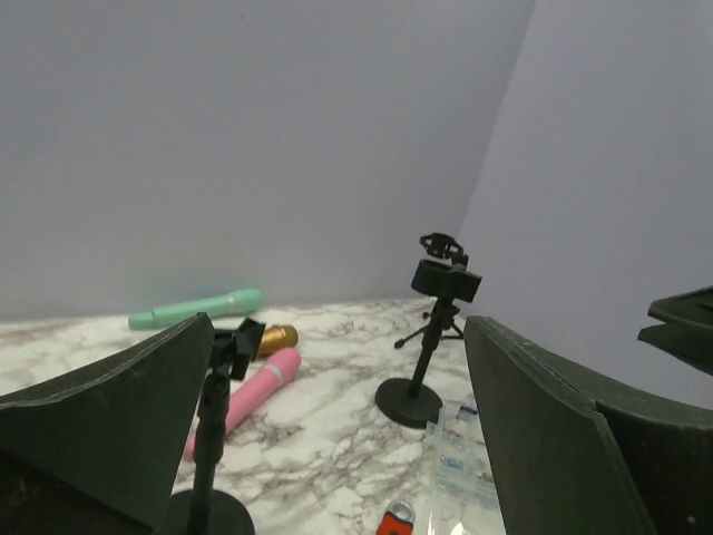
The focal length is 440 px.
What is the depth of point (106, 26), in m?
0.56
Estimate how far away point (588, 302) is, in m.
0.87
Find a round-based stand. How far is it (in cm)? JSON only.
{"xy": [412, 411], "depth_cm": 65.5}
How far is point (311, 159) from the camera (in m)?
0.81
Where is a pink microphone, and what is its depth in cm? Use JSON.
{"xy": [281, 368], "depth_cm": 63.4}
